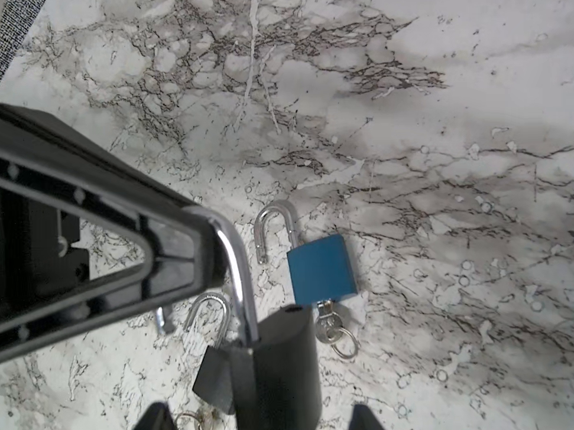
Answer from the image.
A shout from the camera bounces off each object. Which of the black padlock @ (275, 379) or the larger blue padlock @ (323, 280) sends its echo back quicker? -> the black padlock
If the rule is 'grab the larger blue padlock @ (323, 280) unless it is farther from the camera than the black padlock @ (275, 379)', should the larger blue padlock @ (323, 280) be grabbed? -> no
